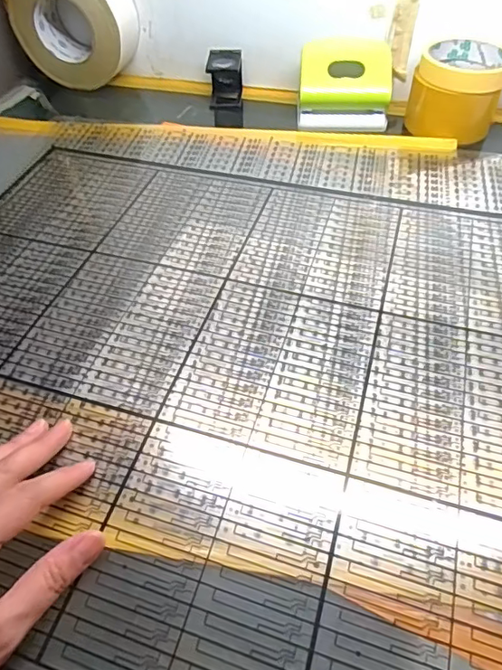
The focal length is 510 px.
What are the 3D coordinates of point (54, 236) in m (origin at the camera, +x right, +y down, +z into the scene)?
(-0.178, -0.090, 0.455)

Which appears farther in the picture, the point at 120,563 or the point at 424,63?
the point at 424,63

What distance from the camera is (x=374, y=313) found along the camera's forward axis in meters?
0.383

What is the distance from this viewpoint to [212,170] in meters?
0.522

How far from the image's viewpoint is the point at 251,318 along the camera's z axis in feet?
1.250

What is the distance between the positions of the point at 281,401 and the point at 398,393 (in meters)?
0.076

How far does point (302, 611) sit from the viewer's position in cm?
25.5

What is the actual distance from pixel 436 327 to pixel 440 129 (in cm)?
29.2

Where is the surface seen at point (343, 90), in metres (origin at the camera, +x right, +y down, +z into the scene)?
(0.102, -0.270, 0.556)

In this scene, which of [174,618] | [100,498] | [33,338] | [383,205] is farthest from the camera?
[383,205]

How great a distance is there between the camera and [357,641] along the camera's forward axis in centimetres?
24.7

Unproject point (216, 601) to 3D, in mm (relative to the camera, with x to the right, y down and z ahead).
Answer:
(-17, 133, 258)

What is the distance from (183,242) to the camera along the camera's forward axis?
1.449 ft

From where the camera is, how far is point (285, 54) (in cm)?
61.4

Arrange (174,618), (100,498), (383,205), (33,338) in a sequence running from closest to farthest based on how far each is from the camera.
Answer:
(174,618)
(100,498)
(33,338)
(383,205)

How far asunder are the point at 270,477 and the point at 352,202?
288 millimetres

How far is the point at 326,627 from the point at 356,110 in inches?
20.48

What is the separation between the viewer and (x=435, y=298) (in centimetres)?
39.3

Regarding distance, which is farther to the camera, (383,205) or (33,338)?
(383,205)

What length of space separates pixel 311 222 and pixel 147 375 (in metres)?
0.211

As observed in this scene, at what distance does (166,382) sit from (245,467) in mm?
81

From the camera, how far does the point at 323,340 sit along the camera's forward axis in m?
0.366
